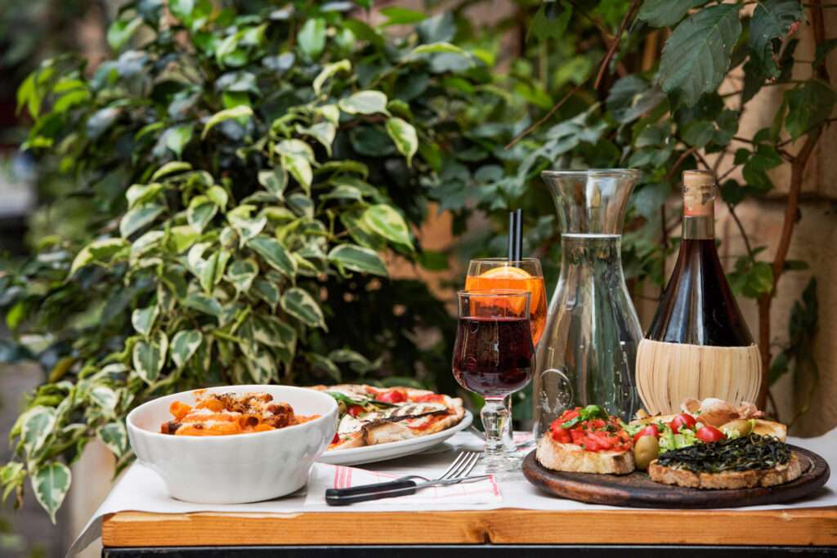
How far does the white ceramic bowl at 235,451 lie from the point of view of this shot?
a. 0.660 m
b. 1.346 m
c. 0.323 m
b. 1.346 m
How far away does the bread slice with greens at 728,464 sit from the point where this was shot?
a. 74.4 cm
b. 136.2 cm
b. 136.2 cm
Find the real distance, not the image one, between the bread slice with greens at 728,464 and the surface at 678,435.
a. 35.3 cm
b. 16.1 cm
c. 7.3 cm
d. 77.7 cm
c. 7.3 cm
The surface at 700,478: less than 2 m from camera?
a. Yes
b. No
a. Yes
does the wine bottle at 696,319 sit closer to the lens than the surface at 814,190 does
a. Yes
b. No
a. Yes
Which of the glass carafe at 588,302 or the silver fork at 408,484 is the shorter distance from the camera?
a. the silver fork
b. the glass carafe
a. the silver fork
